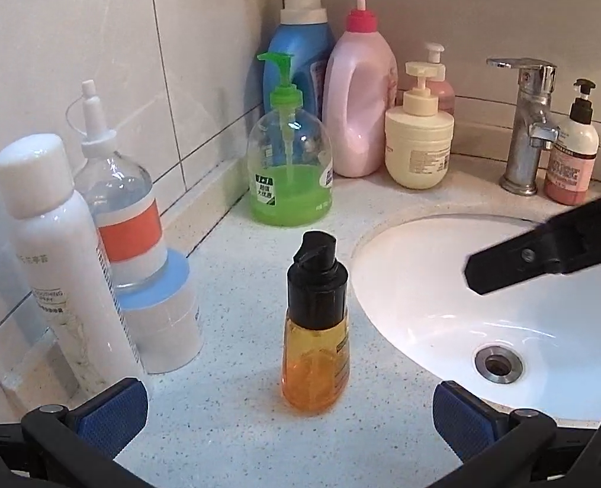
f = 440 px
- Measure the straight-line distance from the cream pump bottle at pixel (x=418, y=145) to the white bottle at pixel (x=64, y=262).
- Estimated: 14.5 inches.
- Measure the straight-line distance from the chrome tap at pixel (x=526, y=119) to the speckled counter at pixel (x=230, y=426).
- Estimated: 15.1 inches.
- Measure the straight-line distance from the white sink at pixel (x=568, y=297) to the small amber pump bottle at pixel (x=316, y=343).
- Estimated: 15.6 inches.
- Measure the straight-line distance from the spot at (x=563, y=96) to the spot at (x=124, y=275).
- Estimated: 22.0 inches.
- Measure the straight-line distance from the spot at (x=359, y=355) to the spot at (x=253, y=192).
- Estimated: 8.0 inches.
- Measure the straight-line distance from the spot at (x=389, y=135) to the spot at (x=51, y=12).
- Estimated: 14.0 inches.
